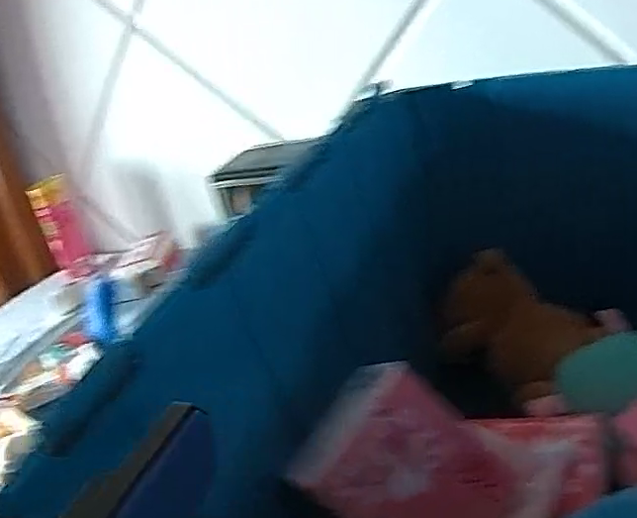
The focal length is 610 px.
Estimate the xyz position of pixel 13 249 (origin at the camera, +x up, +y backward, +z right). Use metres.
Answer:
(0.015, -1.271, -0.708)

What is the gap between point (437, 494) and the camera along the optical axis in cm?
31.3

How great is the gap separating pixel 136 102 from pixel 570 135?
0.789 meters

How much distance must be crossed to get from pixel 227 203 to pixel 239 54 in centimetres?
23.4

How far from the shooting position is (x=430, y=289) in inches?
22.98

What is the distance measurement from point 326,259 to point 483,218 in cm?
24.8

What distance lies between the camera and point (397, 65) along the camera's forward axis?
81.8cm

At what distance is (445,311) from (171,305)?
1.187 ft

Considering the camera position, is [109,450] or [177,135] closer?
[109,450]

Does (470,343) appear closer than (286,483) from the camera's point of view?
No

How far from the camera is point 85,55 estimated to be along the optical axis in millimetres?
1049

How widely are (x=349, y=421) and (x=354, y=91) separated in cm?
63.9

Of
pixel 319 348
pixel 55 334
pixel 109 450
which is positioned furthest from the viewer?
pixel 55 334

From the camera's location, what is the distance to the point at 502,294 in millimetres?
548

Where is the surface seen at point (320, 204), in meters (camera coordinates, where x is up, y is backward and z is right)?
(0.037, -0.414, 0.001)

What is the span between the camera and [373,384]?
0.330 metres

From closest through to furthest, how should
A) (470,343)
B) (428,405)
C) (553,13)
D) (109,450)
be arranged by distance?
(109,450) < (428,405) < (470,343) < (553,13)

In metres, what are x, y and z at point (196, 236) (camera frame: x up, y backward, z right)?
(0.041, -1.145, -0.234)

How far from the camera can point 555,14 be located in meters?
0.690

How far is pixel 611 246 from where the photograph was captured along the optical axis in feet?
1.811

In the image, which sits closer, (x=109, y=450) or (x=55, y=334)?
(x=109, y=450)

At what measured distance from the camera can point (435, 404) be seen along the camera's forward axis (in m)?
0.329

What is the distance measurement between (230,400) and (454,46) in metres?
0.629
